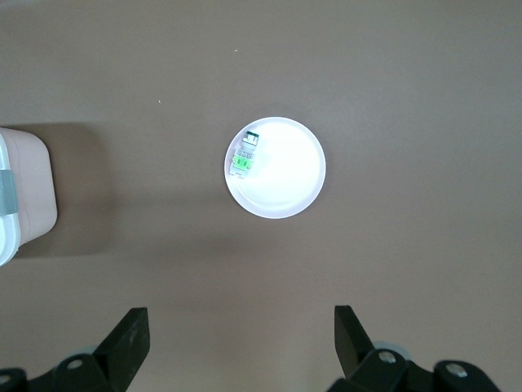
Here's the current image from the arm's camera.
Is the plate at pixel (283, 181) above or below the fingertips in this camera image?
above
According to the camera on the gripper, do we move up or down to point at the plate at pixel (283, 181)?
up
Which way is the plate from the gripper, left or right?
right
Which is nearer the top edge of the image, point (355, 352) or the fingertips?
the fingertips
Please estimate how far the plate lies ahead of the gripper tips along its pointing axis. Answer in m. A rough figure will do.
0.44 m
